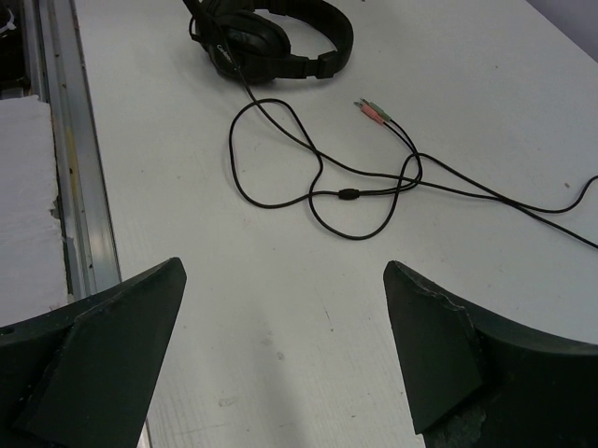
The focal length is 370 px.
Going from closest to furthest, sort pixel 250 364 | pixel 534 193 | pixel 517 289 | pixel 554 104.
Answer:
1. pixel 250 364
2. pixel 517 289
3. pixel 534 193
4. pixel 554 104

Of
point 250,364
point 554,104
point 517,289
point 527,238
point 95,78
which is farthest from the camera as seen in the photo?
point 554,104

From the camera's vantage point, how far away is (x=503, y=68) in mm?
514

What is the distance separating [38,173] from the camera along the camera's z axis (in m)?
0.356

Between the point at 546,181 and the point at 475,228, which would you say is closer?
the point at 475,228

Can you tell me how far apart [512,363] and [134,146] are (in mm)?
403

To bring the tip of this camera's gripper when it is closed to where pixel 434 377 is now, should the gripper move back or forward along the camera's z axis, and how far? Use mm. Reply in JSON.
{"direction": "back", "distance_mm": 51}

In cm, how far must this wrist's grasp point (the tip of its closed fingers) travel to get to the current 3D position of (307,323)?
17.3

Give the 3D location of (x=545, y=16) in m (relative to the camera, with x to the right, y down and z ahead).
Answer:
(0.410, -0.356, 0.604)

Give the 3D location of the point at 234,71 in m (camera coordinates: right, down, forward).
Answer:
(-0.074, -0.183, 0.420)

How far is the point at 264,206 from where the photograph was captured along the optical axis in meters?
0.362

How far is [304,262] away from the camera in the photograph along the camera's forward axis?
33.7cm

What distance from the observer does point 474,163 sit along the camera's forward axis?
41.9 centimetres

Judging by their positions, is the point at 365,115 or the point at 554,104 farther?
the point at 554,104

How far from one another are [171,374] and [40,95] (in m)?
0.354

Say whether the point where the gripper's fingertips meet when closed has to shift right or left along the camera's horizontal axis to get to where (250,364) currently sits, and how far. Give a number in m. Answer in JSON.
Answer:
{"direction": "left", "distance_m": 0.032}

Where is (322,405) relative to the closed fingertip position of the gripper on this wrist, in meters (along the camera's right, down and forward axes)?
(0.024, 0.118, 0.129)

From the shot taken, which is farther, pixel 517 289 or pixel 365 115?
pixel 365 115

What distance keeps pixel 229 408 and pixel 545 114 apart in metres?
0.513

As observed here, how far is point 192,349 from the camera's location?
29.0 centimetres

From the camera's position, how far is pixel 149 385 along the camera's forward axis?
11.8cm

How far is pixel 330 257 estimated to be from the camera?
343mm

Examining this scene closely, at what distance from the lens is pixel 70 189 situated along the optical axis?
0.357m

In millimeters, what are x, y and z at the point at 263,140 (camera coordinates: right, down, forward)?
(-40, -99, 407)

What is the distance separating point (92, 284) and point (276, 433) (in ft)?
0.640

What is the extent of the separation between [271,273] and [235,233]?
52 mm

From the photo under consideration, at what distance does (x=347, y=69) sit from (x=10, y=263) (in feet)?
1.405
